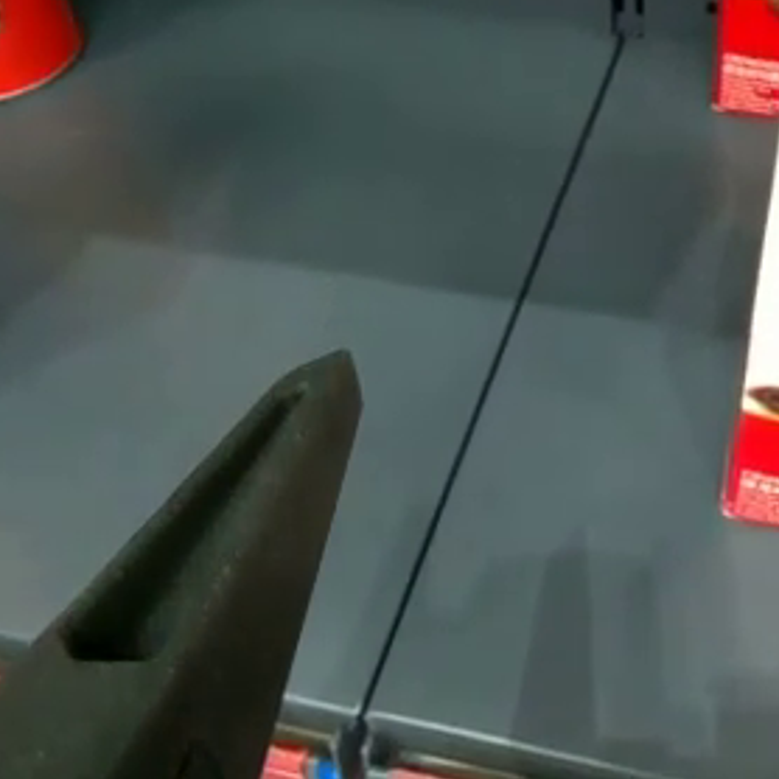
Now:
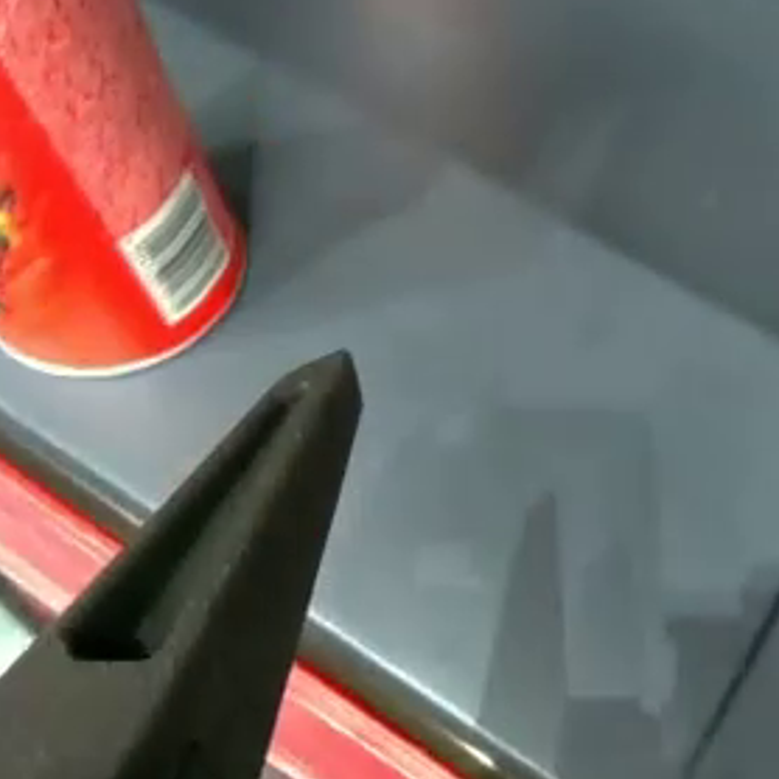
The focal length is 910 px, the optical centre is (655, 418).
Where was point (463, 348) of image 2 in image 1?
[126, 379]
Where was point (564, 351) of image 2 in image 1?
[221, 353]
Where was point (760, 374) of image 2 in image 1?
[404, 317]
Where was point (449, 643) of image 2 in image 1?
hidden
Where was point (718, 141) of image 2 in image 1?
[335, 149]
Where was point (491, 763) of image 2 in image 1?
hidden
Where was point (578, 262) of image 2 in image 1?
[222, 279]
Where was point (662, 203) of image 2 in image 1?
[292, 211]
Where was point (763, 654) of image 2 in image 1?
[446, 534]
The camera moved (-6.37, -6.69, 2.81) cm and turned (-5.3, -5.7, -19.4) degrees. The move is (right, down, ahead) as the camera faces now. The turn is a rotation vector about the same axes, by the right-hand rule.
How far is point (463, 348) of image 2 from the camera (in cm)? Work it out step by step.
Same point in image 1: (126, 379)
Lens distortion: small
Without the rotation = (126, 379) rotated by (5.3, 5.7, 19.4) degrees = (286, 146)
Disparity in y = 146 − 348 = -202 px
Pixels from centre = 146 − 418 = -272 px
Depth = (focal length × move down − pixels from centre × move ahead) ÷ disparity = (910 × (-6.69) − (-272) × 2.81) ÷ (-202) = (-6087.9 − (-764.32)) ÷ (-202) = -5323.58 ÷ (-202) = 26.4 cm
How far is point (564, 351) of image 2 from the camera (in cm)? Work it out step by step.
Same point in image 1: (221, 353)
Lens distortion: small
Without the rotation = (221, 353) rotated by (5.3, 5.7, 19.4) degrees = (378, 150)
Disparity in y = 150 − 351 = -201 px
Pixels from centre = 150 − 418 = -268 px
Depth = (focal length × move down − pixels from centre × move ahead) ÷ disparity = (910 × (-6.69) − (-268) × 2.81) ÷ (-201) = (-6087.9 − (-753.08)) ÷ (-201) = -5334.82 ÷ (-201) = 26.5 cm
